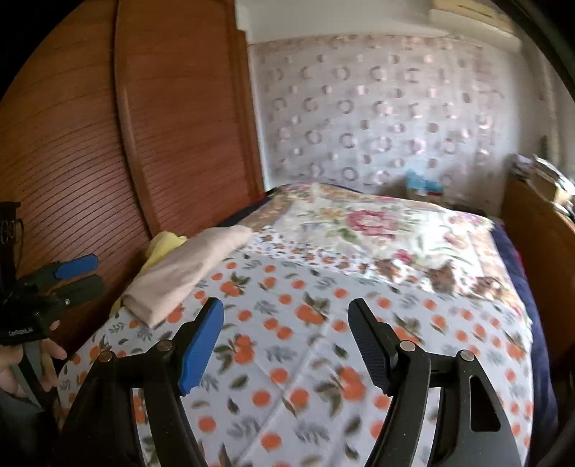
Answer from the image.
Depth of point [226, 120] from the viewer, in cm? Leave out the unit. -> 94.7
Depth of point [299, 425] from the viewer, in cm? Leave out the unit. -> 21.1
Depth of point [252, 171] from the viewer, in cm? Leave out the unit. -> 123.1
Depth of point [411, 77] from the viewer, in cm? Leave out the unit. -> 116.5
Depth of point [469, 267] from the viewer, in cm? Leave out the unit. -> 70.5
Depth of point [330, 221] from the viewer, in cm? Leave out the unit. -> 109.9
